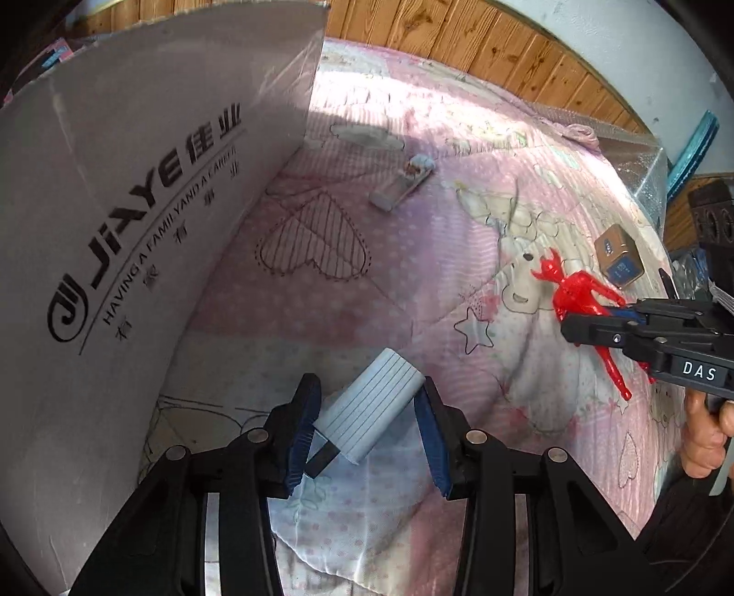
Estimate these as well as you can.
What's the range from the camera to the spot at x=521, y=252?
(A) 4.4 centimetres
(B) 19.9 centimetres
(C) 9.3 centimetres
B
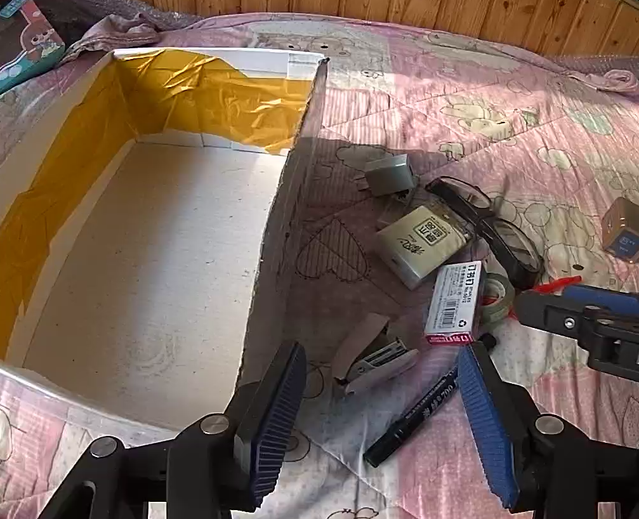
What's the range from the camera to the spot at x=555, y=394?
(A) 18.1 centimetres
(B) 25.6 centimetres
B
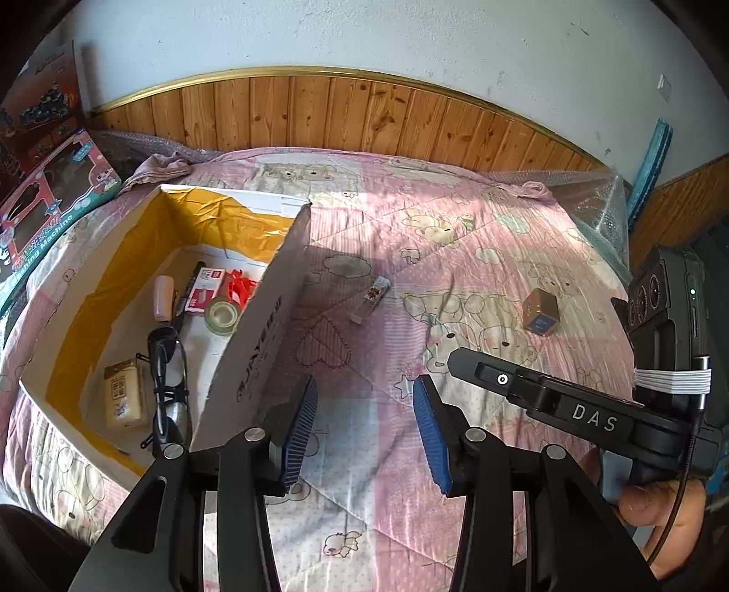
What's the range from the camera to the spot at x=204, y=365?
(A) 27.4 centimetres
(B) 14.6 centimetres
A
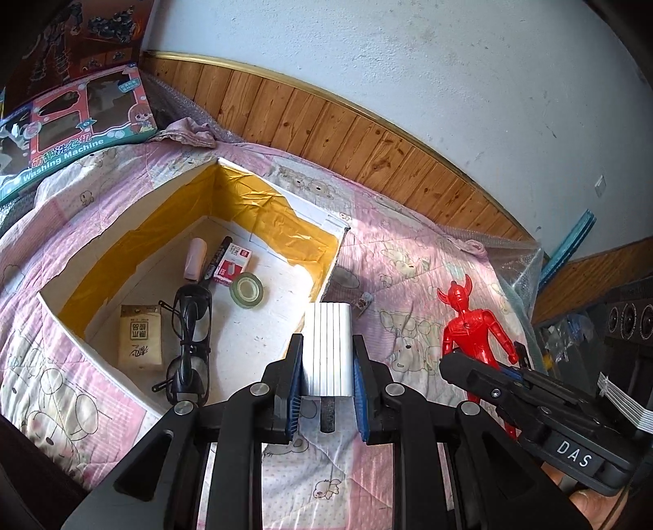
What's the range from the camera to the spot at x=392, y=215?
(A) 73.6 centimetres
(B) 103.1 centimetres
A
